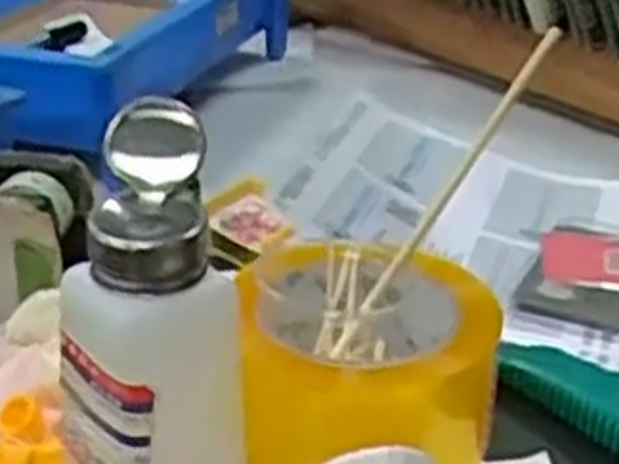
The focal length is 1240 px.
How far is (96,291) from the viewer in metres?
0.406

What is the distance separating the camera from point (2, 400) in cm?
49.4

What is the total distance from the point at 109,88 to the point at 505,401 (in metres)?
0.278

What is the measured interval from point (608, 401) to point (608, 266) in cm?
13.7

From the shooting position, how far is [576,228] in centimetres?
65.6

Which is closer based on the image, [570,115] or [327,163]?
[327,163]

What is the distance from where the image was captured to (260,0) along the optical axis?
84.3 cm

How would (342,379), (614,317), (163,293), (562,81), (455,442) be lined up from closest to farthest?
(163,293), (342,379), (455,442), (614,317), (562,81)

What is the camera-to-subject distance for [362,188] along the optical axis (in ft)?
2.072

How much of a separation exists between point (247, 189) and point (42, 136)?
0.398 ft

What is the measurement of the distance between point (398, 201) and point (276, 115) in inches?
6.17

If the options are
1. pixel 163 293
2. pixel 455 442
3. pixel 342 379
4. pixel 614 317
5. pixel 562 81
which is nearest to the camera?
pixel 163 293

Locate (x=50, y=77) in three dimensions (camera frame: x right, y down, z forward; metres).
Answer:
(-0.140, -0.084, 0.662)

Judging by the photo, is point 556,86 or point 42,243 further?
point 556,86

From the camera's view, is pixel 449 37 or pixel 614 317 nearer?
pixel 614 317

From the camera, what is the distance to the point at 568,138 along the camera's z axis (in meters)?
0.763

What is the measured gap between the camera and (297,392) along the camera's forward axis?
462 mm

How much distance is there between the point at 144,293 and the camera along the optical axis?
39.7 centimetres

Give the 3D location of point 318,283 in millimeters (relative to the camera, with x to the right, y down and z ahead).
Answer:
(3, 22, 523)

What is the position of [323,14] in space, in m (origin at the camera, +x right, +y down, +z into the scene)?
(0.011, -0.160, 0.913)

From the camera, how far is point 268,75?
2.804 feet

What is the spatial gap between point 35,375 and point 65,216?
0.246 feet

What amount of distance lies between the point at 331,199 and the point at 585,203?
15.2 cm
